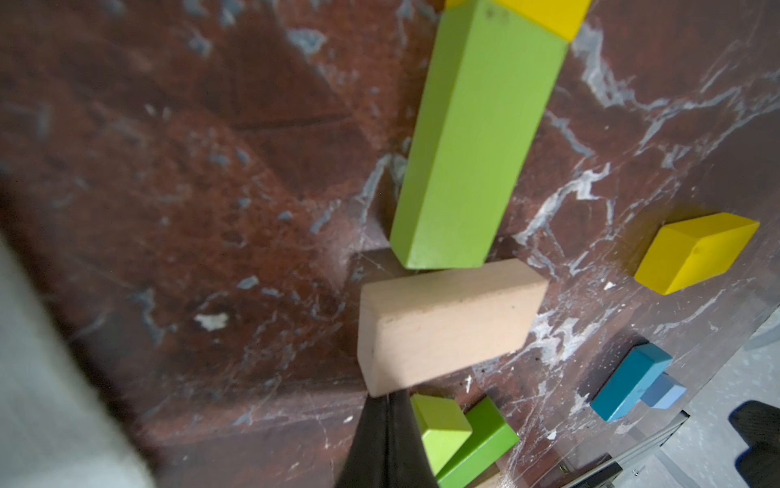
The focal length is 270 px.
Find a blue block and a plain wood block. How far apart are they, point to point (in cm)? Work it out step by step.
Blue block: pixel (646, 361), depth ≈ 19.0 cm
Plain wood block: pixel (440, 321), depth ≈ 7.5 cm
Difference across the image ≈ 17.5 cm
Depth difference = 19.0 - 7.5 = 11.5 cm
Distance = √(difference across the image² + depth difference²) = √(17.5² + 11.5²) = 20.9 cm
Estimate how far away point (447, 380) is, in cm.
12.0
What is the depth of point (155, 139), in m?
0.047
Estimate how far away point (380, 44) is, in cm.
5.4
